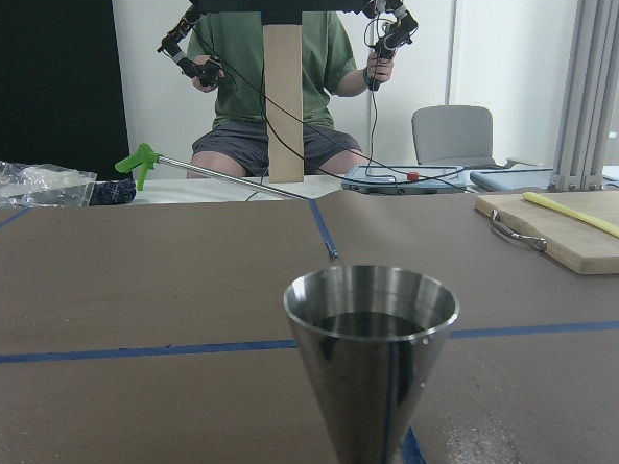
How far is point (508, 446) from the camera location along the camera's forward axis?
239 millimetres

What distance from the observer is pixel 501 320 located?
14.21 inches

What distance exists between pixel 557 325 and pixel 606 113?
1.554ft

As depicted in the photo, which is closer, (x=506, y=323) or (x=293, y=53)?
(x=506, y=323)

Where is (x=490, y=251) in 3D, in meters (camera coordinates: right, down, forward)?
(0.184, 0.020, 0.497)

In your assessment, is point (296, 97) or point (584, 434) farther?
point (296, 97)

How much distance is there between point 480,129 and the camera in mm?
2373

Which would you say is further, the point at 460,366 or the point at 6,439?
the point at 460,366

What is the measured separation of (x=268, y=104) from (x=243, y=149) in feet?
1.165

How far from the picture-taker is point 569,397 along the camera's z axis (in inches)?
10.80

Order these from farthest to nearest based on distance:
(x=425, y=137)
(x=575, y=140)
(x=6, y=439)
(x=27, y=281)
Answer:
(x=425, y=137) → (x=575, y=140) → (x=27, y=281) → (x=6, y=439)

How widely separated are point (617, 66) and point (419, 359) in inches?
28.36

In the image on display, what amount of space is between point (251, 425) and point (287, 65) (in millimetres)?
1112

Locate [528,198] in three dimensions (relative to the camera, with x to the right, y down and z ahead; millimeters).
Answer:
(276, -42, 616)

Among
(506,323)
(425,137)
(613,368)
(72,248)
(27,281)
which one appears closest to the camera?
(613,368)

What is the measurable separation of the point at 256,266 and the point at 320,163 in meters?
1.182

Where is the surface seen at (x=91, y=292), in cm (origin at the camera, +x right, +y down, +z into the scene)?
(-18.8, 5.2, 41.6)

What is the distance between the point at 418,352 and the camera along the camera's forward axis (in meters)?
0.117

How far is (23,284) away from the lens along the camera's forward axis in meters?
0.435

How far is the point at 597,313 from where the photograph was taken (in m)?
0.370

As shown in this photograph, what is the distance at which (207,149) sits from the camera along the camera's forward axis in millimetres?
1523

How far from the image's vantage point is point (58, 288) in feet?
1.398

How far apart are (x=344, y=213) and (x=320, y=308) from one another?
0.499 meters
